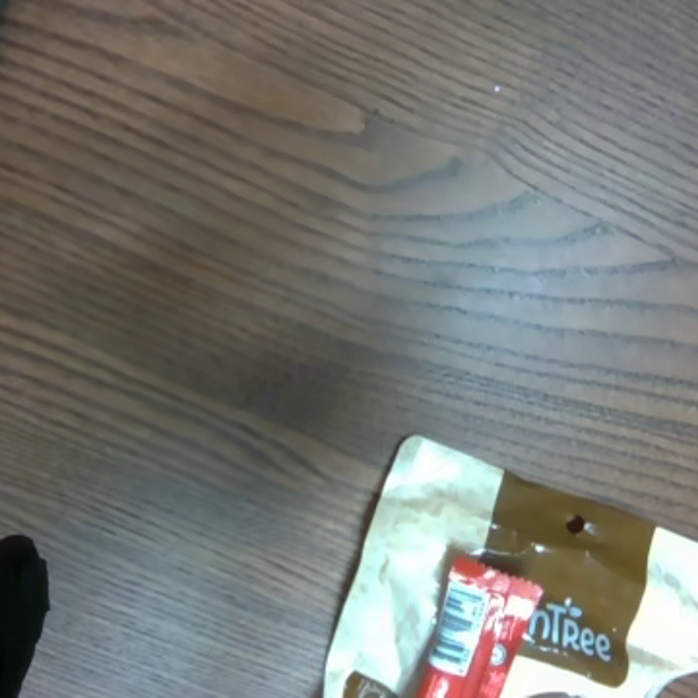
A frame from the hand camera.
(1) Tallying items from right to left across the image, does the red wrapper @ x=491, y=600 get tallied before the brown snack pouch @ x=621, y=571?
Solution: no
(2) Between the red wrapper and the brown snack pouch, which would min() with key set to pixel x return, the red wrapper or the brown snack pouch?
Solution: the red wrapper
